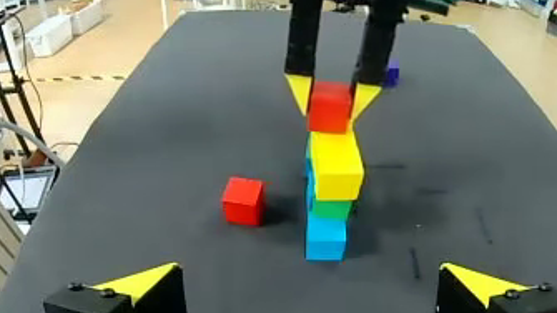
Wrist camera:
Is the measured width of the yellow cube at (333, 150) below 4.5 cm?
Yes
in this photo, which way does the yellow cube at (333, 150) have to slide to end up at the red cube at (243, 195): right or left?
Left
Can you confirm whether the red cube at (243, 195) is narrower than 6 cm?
Yes
